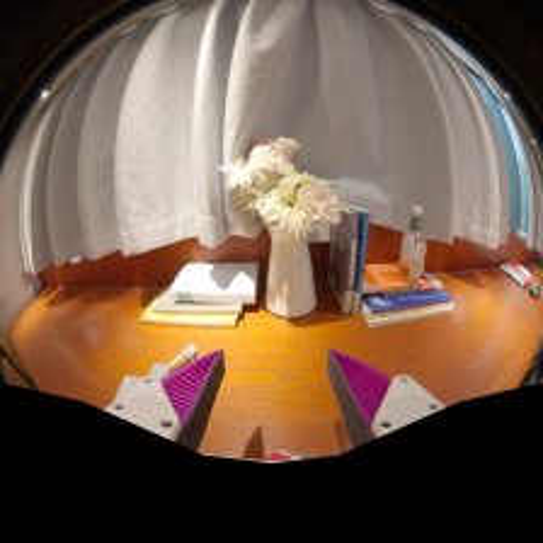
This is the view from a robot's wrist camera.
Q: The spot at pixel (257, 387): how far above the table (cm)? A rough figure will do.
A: Its height is 0cm.
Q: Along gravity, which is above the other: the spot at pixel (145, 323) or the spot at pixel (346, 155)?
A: The spot at pixel (346, 155) is higher.
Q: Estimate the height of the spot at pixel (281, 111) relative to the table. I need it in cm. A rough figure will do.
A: Its height is 51cm.
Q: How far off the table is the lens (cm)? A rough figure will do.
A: It's 30cm up.
